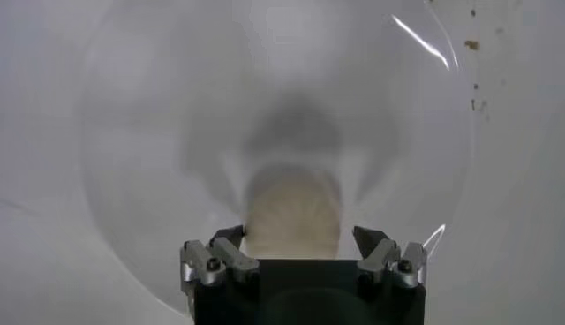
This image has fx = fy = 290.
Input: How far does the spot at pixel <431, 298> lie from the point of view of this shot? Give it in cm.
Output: approx. 27.6 centimeters
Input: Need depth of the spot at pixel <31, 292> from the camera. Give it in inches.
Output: approx. 9.1 inches
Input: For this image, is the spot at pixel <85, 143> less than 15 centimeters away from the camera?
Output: no
